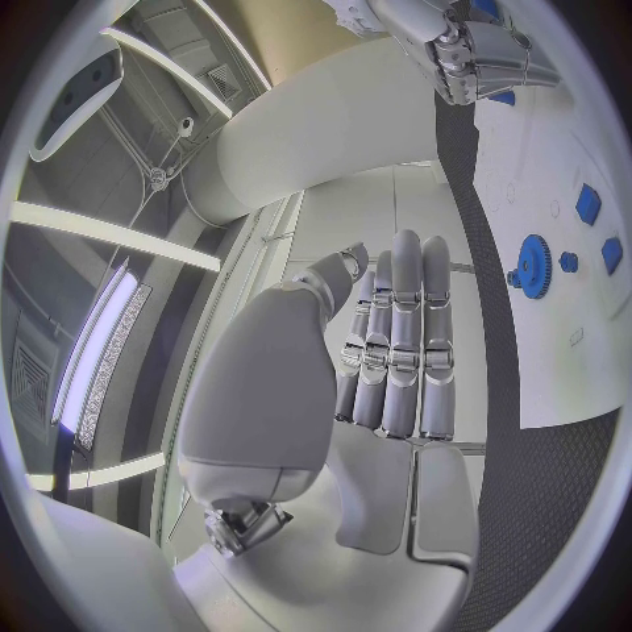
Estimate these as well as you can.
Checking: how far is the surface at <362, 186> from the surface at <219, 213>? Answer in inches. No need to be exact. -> 54 in
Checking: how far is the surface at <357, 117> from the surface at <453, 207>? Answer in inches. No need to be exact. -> 33 in
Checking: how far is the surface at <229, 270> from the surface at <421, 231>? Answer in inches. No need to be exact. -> 64 in
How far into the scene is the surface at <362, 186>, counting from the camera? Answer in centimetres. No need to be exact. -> 140 cm
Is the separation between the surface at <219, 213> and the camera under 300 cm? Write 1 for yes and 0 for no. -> 1
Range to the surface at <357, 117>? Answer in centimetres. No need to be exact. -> 76 cm
